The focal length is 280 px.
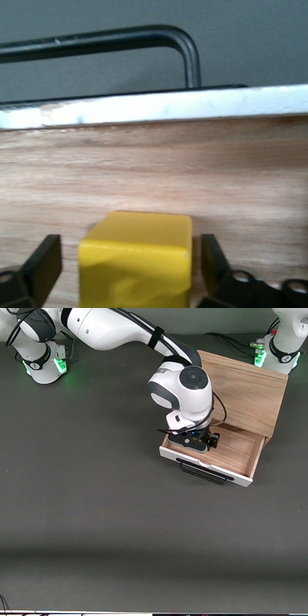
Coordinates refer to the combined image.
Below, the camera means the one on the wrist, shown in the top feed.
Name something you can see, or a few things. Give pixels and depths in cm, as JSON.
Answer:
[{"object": "yellow block", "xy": [135, 263], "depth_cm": 12.1}]

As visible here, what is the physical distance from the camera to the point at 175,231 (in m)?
0.137

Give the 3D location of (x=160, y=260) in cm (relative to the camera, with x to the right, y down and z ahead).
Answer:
(0.3, 4.5, 12.0)

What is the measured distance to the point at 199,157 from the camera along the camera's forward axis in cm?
15.8

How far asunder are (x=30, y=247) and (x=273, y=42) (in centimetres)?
25.4

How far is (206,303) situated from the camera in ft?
0.293

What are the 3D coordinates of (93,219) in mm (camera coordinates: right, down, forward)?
(-37, 40, 170)

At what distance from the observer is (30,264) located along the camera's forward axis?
12.2cm

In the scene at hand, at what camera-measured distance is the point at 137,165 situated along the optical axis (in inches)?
6.42

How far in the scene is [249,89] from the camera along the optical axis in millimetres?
87

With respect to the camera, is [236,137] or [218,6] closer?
[236,137]

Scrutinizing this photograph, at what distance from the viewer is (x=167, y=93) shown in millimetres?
90

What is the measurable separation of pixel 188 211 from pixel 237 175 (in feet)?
0.114

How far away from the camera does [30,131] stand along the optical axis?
133mm

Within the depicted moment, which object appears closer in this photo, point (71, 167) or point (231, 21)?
point (71, 167)

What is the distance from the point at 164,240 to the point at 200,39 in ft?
0.639

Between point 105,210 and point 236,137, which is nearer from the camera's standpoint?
point 236,137

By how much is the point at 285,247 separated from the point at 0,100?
0.941 ft
